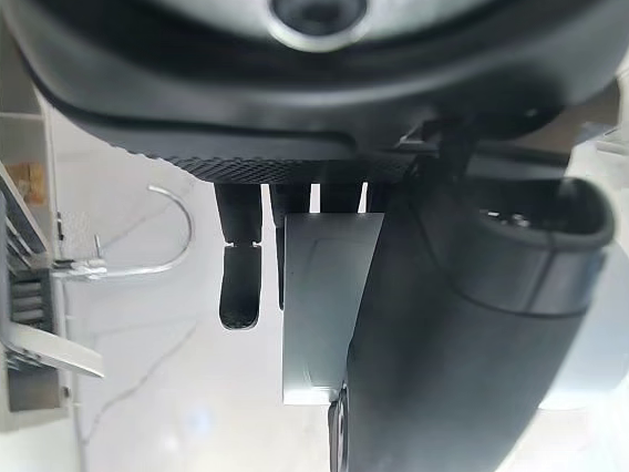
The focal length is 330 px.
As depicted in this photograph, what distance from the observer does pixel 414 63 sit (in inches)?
1.81

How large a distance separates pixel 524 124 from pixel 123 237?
3.154ft

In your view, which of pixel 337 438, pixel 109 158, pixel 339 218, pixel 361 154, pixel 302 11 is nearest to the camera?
pixel 302 11

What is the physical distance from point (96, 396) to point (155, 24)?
2.971 ft

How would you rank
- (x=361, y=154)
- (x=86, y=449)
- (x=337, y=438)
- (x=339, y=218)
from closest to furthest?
(x=361, y=154) → (x=337, y=438) → (x=339, y=218) → (x=86, y=449)

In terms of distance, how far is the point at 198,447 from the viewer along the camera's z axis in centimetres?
78.2

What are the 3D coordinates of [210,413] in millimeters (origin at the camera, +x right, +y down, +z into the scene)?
(-255, 437, 817)

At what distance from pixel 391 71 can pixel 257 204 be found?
0.113 m

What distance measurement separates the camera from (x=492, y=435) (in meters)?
0.067

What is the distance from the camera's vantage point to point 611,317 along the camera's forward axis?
10.3 centimetres

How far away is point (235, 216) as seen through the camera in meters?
0.150

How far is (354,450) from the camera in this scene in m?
0.086

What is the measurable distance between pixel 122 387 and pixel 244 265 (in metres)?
0.796

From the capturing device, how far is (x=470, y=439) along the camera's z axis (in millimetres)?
68

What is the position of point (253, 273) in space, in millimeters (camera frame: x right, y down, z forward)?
(-28, 17, 153)

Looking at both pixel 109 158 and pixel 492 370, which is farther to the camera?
pixel 109 158

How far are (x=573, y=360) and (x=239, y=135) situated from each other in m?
0.117

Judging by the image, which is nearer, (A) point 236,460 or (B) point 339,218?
(B) point 339,218

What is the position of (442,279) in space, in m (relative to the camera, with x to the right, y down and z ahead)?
(0.022, 0.008, 0.058)

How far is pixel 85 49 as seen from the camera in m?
0.043

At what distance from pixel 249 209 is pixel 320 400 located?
8.4cm

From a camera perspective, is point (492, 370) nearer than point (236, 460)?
Yes

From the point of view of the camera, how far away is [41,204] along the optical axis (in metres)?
0.721
